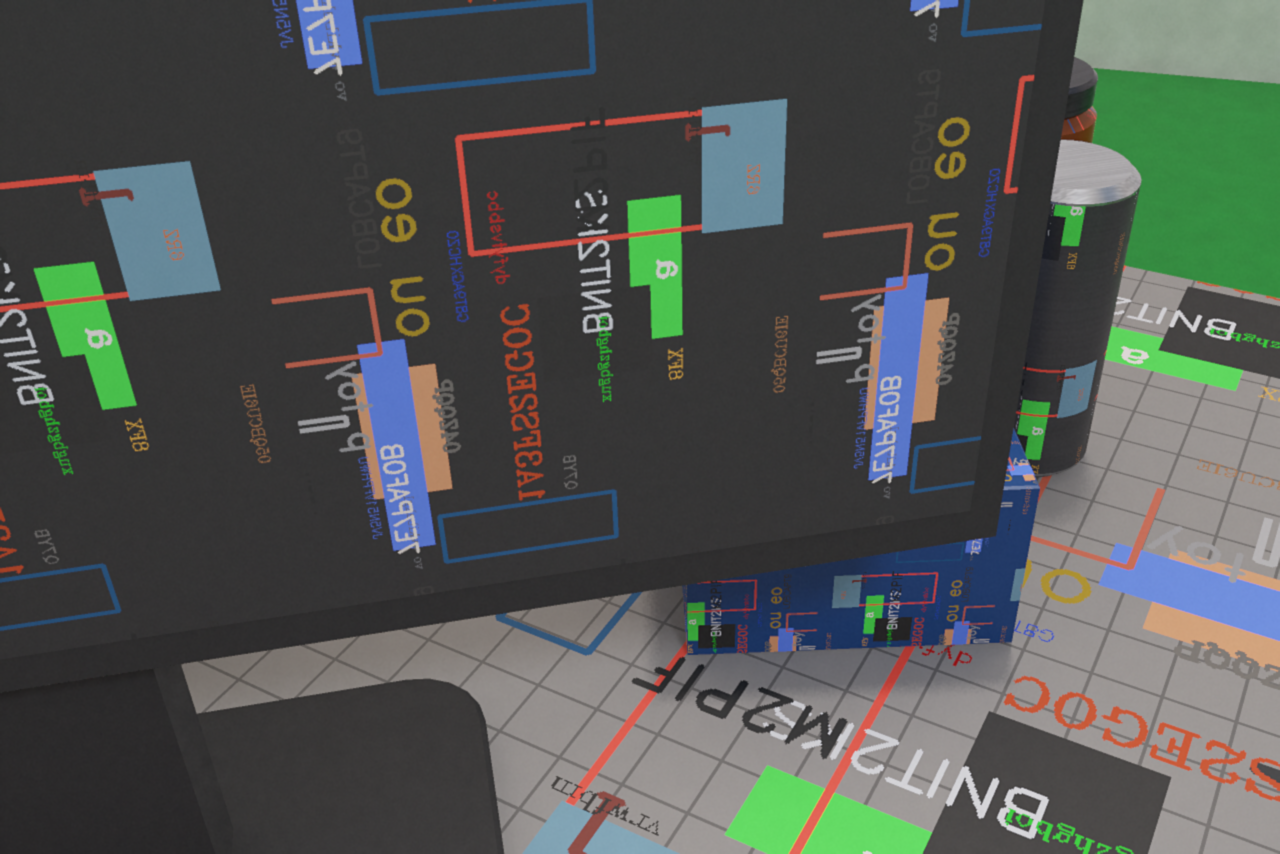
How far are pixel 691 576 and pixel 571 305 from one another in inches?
3.55

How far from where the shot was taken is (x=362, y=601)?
0.334 m

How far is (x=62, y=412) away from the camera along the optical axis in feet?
0.944

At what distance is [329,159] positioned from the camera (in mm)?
268

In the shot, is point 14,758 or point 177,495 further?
point 14,758

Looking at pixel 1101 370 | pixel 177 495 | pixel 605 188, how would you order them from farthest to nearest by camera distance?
1. pixel 1101 370
2. pixel 177 495
3. pixel 605 188

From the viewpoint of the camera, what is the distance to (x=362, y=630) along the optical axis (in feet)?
1.115

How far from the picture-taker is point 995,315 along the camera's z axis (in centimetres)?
32.2

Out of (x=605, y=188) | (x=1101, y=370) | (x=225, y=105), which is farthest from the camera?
(x=1101, y=370)

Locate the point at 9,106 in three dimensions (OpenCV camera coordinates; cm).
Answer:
(-11.8, -6.0, 25.0)

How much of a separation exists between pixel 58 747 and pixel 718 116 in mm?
239

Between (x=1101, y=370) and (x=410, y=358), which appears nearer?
(x=410, y=358)

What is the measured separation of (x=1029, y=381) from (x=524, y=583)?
0.279 metres

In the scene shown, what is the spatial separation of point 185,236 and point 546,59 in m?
0.081

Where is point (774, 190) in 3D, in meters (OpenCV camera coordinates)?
(0.029, -0.051, 0.291)

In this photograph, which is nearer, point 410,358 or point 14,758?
point 410,358

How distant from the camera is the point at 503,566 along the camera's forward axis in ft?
1.104

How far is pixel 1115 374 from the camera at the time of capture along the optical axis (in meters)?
0.634

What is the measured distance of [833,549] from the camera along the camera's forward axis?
35.6 cm

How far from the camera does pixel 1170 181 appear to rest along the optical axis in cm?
236.0

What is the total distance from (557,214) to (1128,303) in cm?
48.4

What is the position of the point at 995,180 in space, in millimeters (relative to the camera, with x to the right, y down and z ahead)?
(80, -55, 301)

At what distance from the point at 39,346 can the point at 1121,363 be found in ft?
1.668
